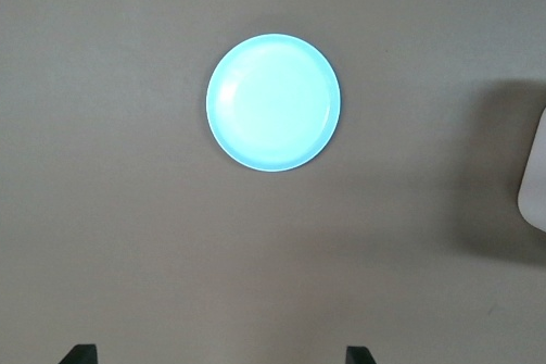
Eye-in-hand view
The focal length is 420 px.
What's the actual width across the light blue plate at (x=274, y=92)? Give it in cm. 18.5 cm.
